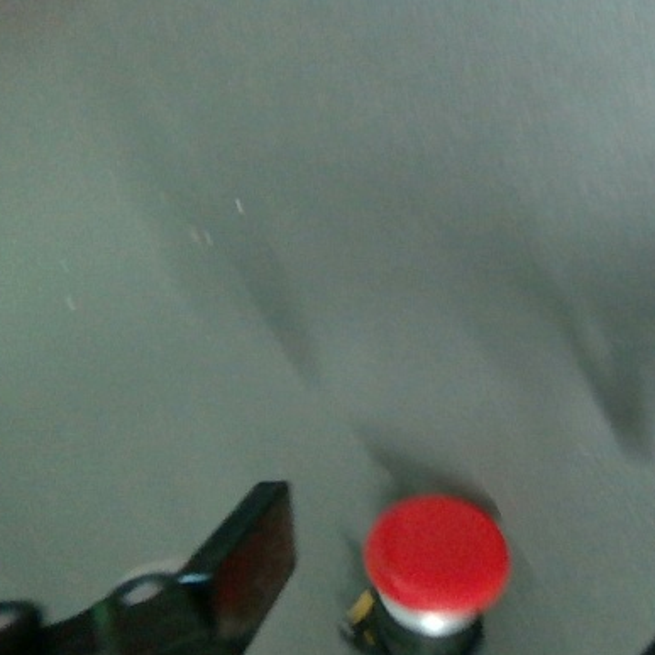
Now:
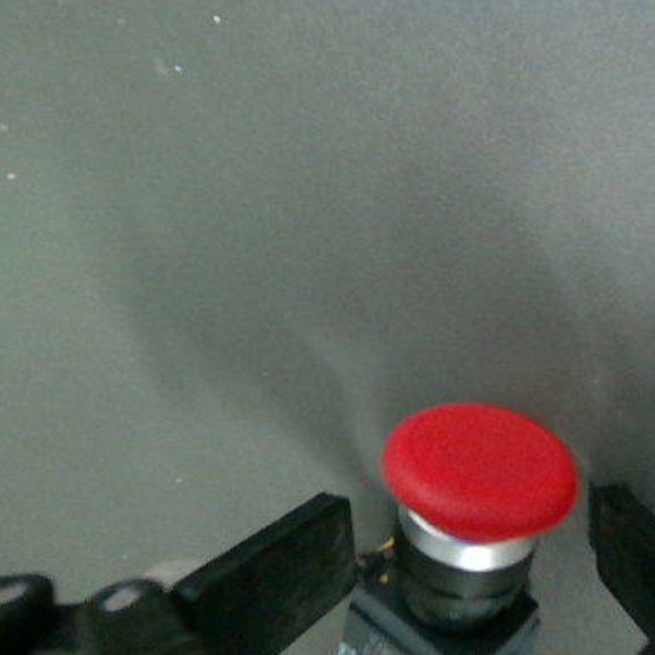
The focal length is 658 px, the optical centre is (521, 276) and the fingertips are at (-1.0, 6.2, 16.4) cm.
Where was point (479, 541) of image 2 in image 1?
[436, 616]
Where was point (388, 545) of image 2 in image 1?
[367, 605]
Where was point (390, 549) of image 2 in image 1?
[370, 611]
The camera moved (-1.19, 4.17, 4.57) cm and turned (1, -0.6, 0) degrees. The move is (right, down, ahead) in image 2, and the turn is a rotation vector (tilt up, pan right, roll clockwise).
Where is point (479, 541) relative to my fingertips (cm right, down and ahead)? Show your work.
Match in image 1: (436, 616)
Lens distortion: small
With the camera's turn undone = (436, 616) rotated by (-1, 0.6, 0) degrees = (442, 630)
Disparity in y = 630 - 541 = 89 px
Pixels from centre = 630 - 276 = 354 px
Depth = (focal length · move down - pixels from centre · move ahead) / disparity = (658 · 4.17 - 354 · 4.57) / 89 = (2743.86 - 1617.78) / 89 = 1126.08 / 89 = 12.7 cm
Right of the camera = (x - centre x) · depth / focal length = (479 - 521) · 12.7 / 658 = -0.8 cm
Down from the camera = (y - centre y) · depth / focal length = (541 - 276) · 12.7 / 658 = 5.1 cm
From the fingertips = (right, down, depth) - fingertips = (-0.8, 5.1, 12.7) - (-1.0, 6.2, 16.4) = (0.2, -1.1, -3.7) cm
Between the fingers? maybe
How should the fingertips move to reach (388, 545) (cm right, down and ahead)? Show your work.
Match in image 1: (367, 605)
Lens distortion: small
With the camera's turn undone = (367, 605) rotated by (-1, 0.6, 0) degrees = (373, 619)
Disparity in y = 619 - 545 = 74 px
Pixels from centre = 619 - 276 = 343 px
Depth = (focal length · move down - pixels from centre · move ahead) / disparity = (658 · 4.17 - 343 · 4.57) / 74 = (2743.86 - 1567.51) / 74 = 1176.35 / 74 = 15.9 cm
Right of the camera = (x - centre x) · depth / focal length = (388 - 521) · 15.9 / 658 = -3.2 cm
Down from the camera = (y - centre y) · depth / focal length = (545 - 276) · 15.9 / 658 = 6.5 cm
From the fingertips = (right, down, depth) - fingertips = (-3.2, 6.5, 15.9) - (-1.0, 6.2, 16.4) = (-2.2, 0.3, -0.5) cm
Between the fingers? maybe
